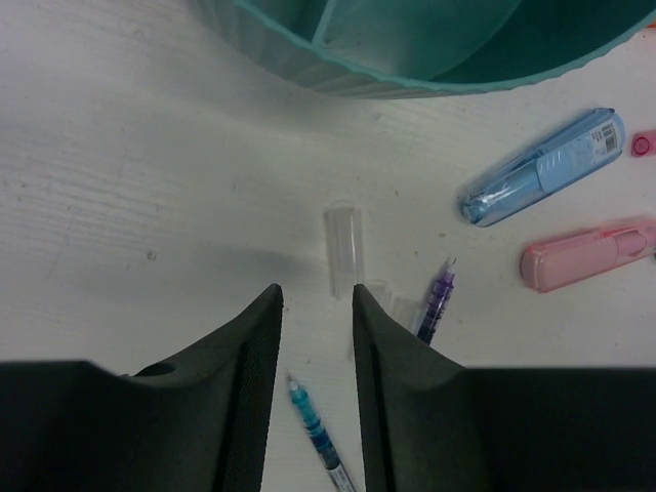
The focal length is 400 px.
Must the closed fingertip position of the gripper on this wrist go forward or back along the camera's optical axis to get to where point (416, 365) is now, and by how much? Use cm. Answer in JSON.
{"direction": "back", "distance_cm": 6.9}

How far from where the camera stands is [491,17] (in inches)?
5.78

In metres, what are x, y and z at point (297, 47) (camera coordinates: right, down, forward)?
(-0.007, -0.038, 0.075)

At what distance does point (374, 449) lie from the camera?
0.278ft

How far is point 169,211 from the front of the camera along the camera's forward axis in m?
0.17

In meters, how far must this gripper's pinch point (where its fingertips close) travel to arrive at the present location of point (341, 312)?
0.05

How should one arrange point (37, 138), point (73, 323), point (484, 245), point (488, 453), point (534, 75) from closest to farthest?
point (488, 453) → point (534, 75) → point (37, 138) → point (73, 323) → point (484, 245)

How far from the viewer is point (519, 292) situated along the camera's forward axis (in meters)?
0.22

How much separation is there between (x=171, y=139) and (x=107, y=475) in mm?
141

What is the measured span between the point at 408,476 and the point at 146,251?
0.14 m

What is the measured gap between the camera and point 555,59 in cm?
9.3

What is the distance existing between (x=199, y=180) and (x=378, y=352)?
0.11m

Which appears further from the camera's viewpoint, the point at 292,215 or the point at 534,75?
the point at 292,215

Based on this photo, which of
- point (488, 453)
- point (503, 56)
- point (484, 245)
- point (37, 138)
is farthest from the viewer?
point (484, 245)

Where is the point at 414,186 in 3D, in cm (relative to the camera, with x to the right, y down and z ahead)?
(3.8, -2.9, 18.7)

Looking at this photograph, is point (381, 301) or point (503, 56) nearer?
point (503, 56)

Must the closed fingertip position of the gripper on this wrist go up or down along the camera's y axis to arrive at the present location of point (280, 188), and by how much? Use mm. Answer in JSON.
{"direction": "up", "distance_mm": 51}

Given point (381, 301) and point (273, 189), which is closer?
point (273, 189)

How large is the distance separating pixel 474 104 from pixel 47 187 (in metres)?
0.18

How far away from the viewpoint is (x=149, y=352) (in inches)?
7.20

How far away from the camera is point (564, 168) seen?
18.7cm

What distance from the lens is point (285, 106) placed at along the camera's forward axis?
16.5cm

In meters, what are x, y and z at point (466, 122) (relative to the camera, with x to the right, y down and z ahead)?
(0.061, -0.058, 0.184)

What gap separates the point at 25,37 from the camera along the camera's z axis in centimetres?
13.9

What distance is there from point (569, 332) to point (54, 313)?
10.60 inches

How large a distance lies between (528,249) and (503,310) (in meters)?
0.04

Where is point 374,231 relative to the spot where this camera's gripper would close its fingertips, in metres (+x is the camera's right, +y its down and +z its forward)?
(0.027, -0.033, 0.042)
